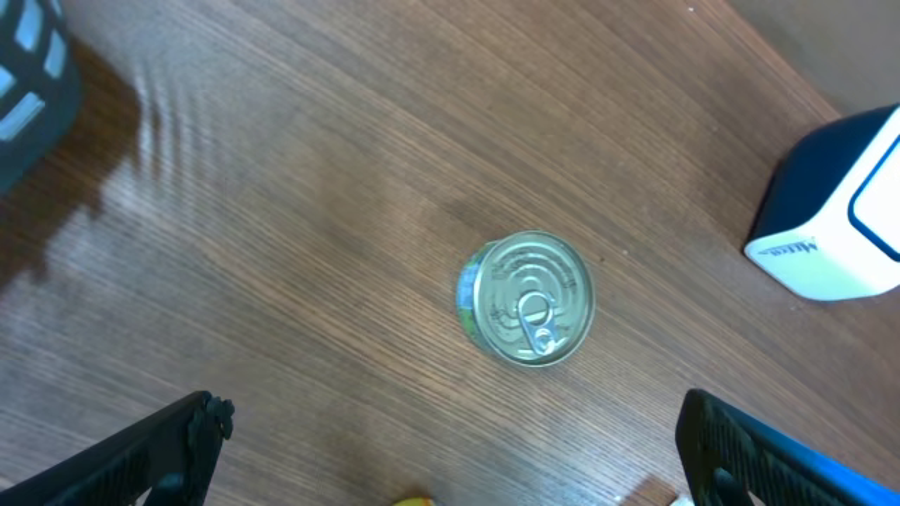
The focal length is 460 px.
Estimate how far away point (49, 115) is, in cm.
19.5
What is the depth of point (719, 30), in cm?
36.0
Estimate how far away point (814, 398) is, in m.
0.358
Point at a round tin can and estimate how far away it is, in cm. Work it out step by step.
Location: (526, 287)
Edge pixels: (525, 232), (525, 366)
Size in the image = 366 - 232 = 134 px
Physical size ~ 7.4 cm
Distance = focal length * physical size / size in the image = 460 * 7.4 / 134 = 25.4 cm
